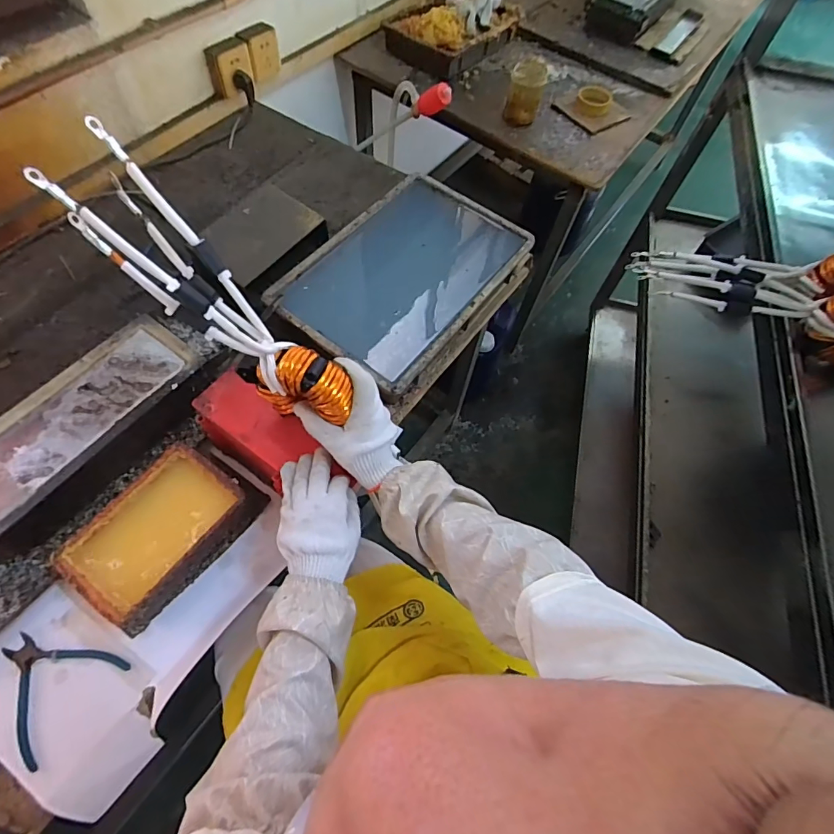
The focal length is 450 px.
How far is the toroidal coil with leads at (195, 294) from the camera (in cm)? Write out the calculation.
Edges: (84, 122), (352, 392)
True size across the line of sight ≈ 38.2 cm
Apparent size = √((352 - 84)² + (392 - 122)²) = 380 px
Depth = focal length × true size / apparent size = 450 × 38.2 / 380 = 45.2 cm
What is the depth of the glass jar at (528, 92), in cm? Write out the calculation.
Edges: (533, 57), (519, 127)
True size across the line of sight ≈ 18.1 cm
Apparent size = √((533 - 519)² + (127 - 57)²) = 71 px
Depth = focal length × true size / apparent size = 450 × 18.1 / 71 = 114.7 cm
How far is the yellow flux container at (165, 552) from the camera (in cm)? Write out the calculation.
Edges: (87, 602), (221, 470)
True size across the line of sight ≈ 24.8 cm
Apparent size = √((221 - 87)² + (602 - 470)²) = 188 px
Depth = focal length × true size / apparent size = 450 × 24.8 / 188 = 59.4 cm
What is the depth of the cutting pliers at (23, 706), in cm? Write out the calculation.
Edges: (128, 661), (28, 770)
True size across the line of sight ≈ 17.7 cm
Apparent size = √((128 - 28)² + (770 - 661)²) = 148 px
Depth = focal length × true size / apparent size = 450 × 17.7 / 148 = 53.8 cm
